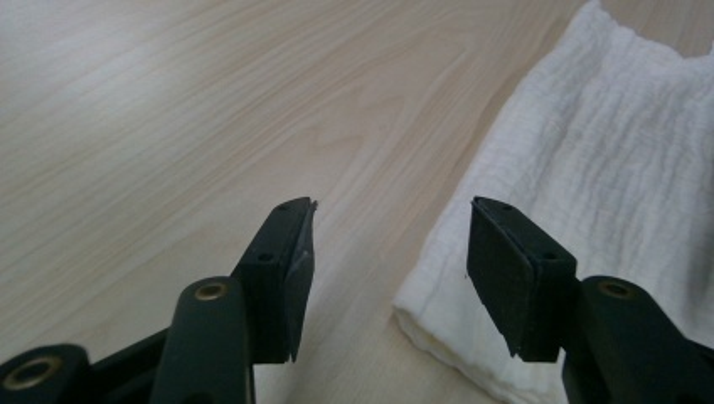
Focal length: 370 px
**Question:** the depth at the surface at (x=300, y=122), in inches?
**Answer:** I'd estimate 7.5 in.

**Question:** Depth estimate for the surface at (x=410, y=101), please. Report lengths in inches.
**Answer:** About 8.3 in from the camera.

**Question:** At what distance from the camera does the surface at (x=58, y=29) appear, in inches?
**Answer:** Approximately 7.9 in.

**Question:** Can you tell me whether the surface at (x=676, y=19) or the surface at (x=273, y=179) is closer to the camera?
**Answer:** The surface at (x=273, y=179) is in front.

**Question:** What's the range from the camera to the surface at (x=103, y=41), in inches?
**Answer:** Roughly 7.9 in from the viewpoint.

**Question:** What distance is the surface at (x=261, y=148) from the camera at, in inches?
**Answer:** Roughly 7.0 in from the viewpoint.

